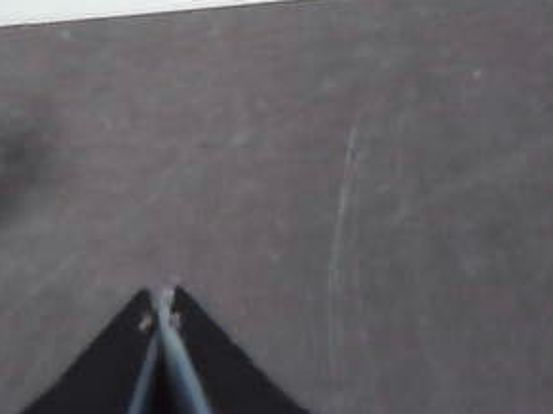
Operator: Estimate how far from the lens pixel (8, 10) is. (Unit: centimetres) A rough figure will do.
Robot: Approximately 77 cm
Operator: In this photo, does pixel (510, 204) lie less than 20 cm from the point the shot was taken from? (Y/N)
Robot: N
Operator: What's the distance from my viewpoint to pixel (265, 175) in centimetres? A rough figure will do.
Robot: Approximately 50 cm
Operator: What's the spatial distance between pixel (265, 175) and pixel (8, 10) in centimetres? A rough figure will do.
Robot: Approximately 40 cm
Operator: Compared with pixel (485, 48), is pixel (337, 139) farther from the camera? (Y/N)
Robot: N
